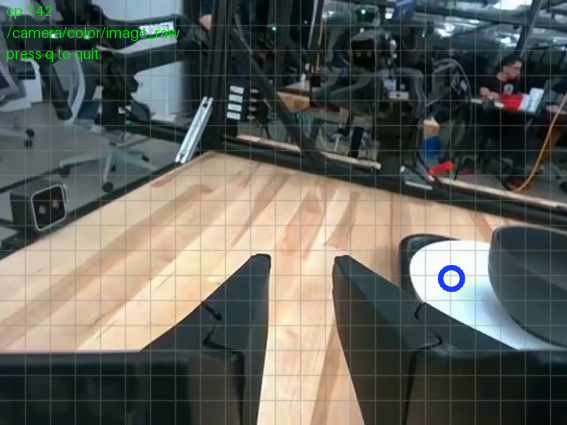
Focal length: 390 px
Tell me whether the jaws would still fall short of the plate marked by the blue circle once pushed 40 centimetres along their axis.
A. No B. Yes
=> A.
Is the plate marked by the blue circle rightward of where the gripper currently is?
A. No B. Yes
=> B.
